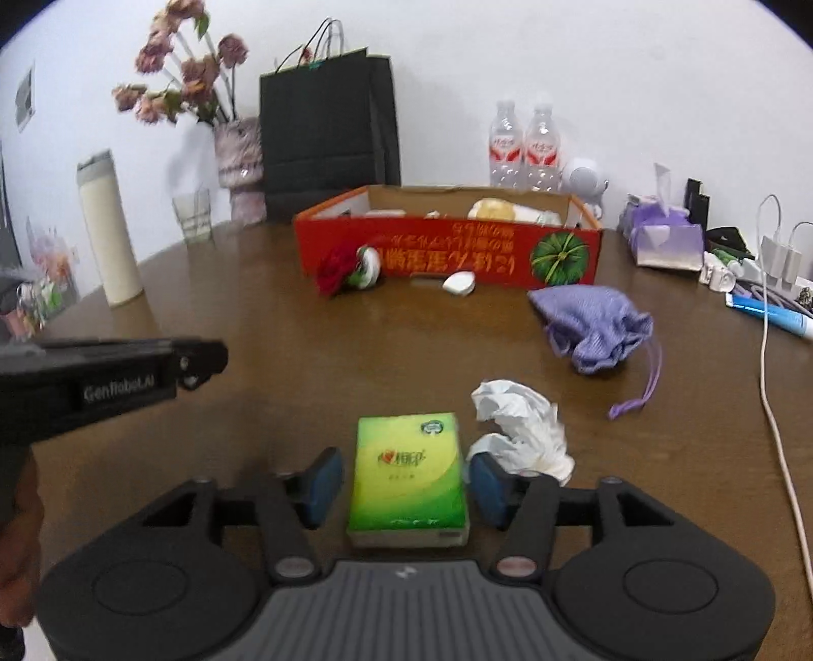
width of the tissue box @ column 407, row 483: 3.9 centimeters
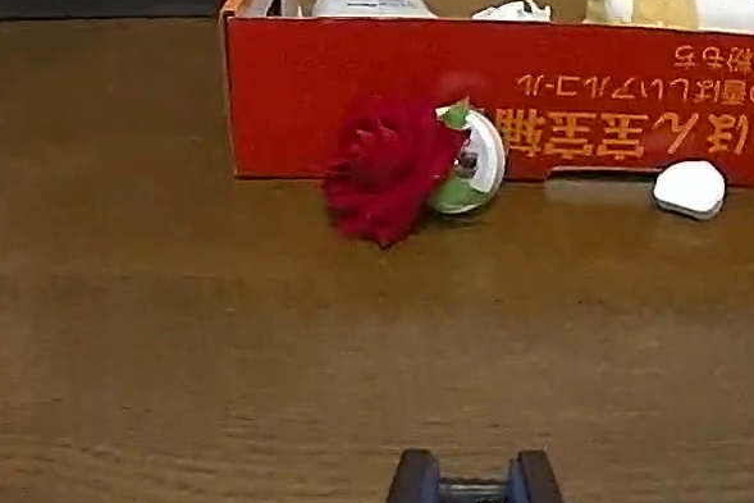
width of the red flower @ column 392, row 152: 5.8 centimeters
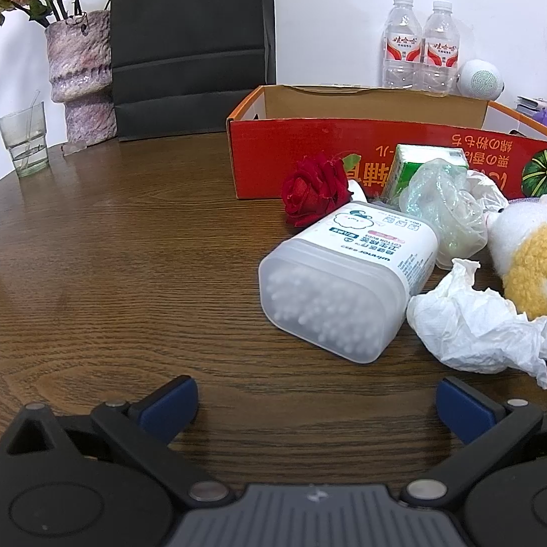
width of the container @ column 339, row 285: 6.2 centimeters
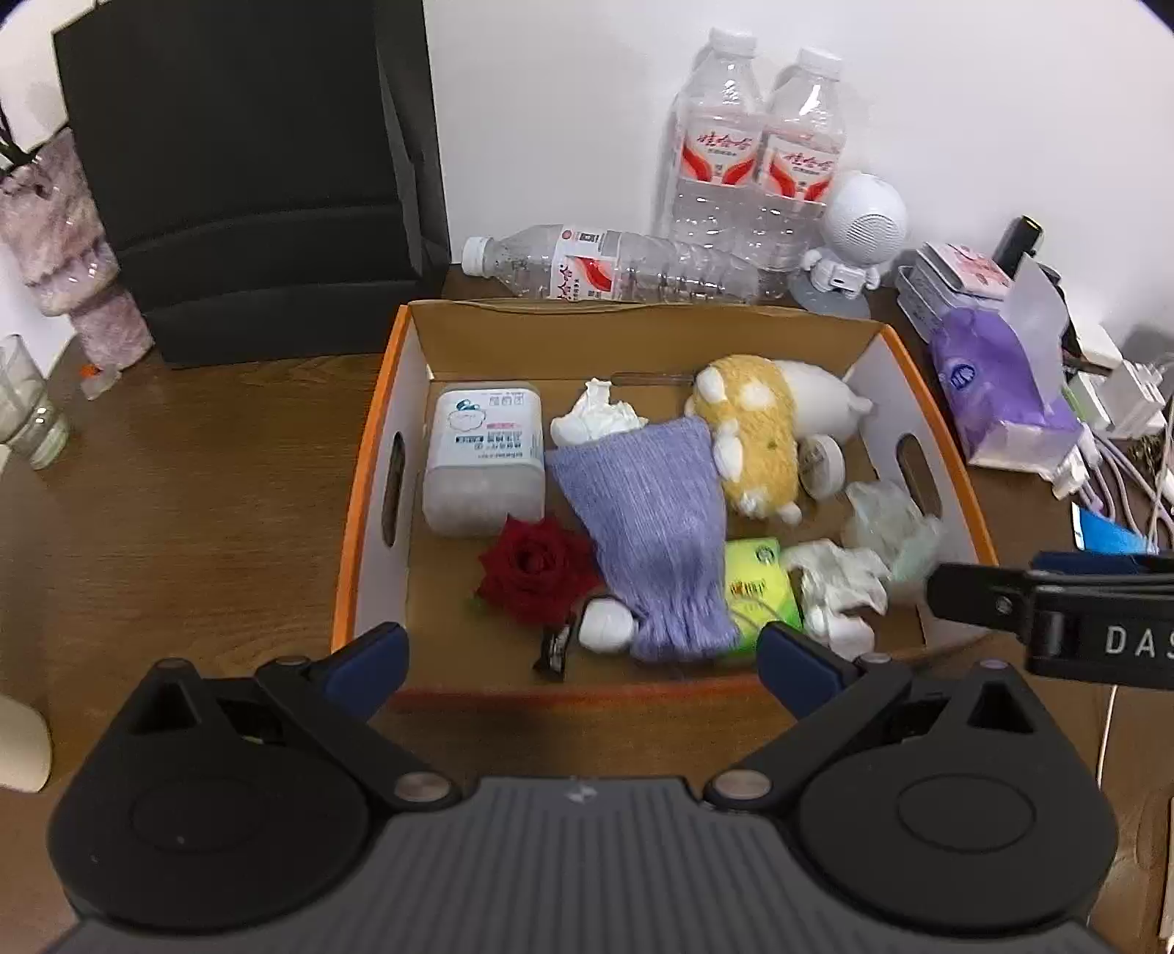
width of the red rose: 5.0 centimeters
